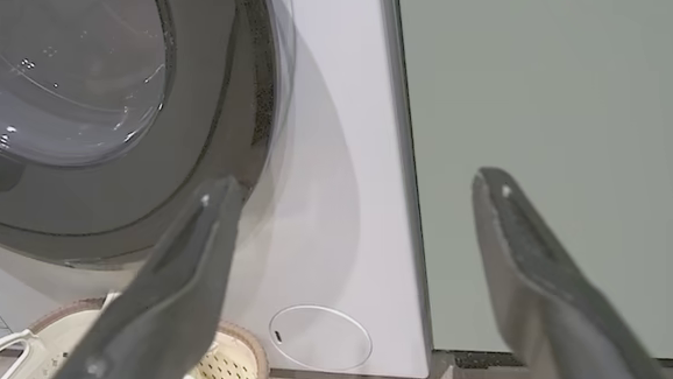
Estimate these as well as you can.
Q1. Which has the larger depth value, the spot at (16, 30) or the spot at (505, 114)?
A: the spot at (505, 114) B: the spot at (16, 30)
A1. B

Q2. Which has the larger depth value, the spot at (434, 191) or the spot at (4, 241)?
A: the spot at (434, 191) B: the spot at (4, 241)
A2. B

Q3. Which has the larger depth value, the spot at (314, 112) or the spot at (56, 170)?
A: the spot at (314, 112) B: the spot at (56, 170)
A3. B

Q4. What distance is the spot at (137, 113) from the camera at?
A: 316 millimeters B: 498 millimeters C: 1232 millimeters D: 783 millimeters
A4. B

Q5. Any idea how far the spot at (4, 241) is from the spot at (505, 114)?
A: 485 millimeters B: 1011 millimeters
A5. A

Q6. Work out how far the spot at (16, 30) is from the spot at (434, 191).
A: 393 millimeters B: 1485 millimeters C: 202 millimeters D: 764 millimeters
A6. A

